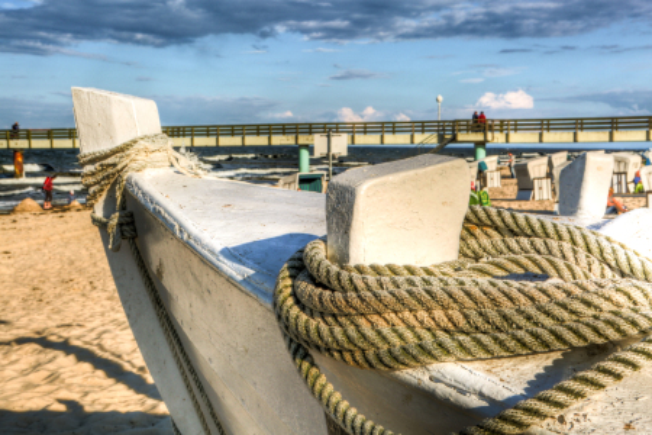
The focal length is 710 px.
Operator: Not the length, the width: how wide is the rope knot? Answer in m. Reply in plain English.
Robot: Measured across, the rope knot comes to 0.082 m.
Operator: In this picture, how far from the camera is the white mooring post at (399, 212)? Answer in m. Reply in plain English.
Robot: The camera sees the white mooring post at (399, 212) at a depth of 0.821 m.
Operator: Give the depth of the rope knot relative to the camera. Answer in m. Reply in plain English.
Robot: The rope knot sits 1.457 m from the camera.
